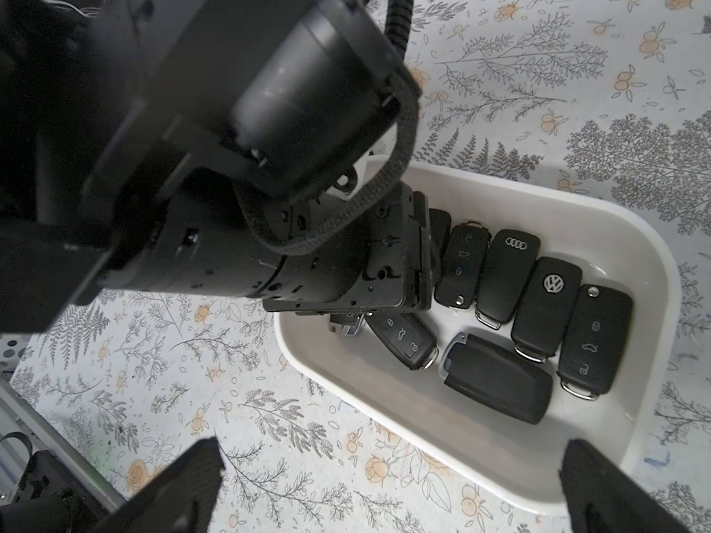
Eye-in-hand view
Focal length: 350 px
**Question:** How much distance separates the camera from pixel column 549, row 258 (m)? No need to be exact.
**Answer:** About 0.24 m

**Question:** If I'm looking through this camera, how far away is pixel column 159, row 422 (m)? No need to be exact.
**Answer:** About 0.40 m

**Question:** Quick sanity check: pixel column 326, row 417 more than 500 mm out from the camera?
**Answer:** No

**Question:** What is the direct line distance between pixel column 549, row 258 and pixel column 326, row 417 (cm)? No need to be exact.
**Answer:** About 22 cm

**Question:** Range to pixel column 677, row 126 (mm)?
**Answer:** About 237 mm

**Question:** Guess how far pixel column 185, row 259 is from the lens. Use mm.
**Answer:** About 122 mm

